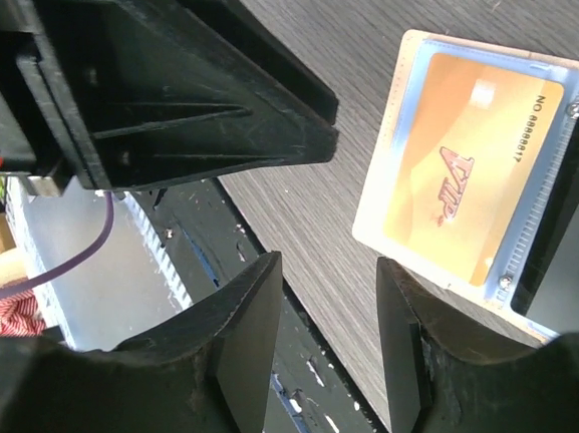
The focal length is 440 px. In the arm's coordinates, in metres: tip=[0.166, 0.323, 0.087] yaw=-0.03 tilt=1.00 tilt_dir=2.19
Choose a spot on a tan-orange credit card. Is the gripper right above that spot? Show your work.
Tan-orange credit card: at (486, 107)
Where the gripper would land: (428, 236)
Error right in the image ≈ 0.025 m
Error up in the image ≈ 0.056 m
Image right, in the arm's axes = (cos(yaw), sin(yaw)) = (cos(-0.03), sin(-0.03)) = (1.000, -0.030)
Image up, in the arm's axes = (-sin(yaw), cos(yaw)) = (0.030, 1.000)
Move = error right × image right + error up × image up = 0.025 × (1.000, -0.030) + 0.056 × (0.030, 1.000) = (0.027, 0.055) m
Target = tip + move = (0.166, 0.323) + (0.027, 0.055) = (0.193, 0.378) m
Distance to move = √(0.027² + 0.055²) = 0.061 m
Lined up (within 0.02 m)? 0.061 ≥ 0.02, so no
